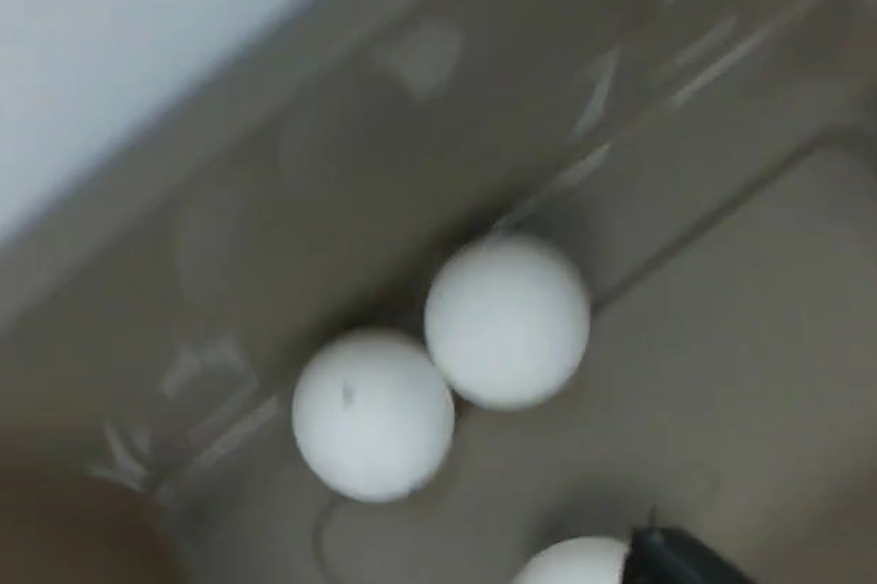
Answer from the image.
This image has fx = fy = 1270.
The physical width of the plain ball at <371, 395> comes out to 4.0cm.
